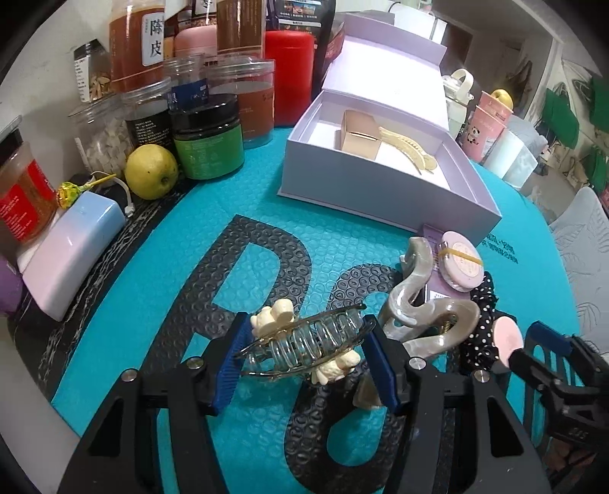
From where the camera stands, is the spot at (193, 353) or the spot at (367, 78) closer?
the spot at (193, 353)

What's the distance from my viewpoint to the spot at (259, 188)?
21.6 cm

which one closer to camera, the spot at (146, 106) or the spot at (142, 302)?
the spot at (142, 302)

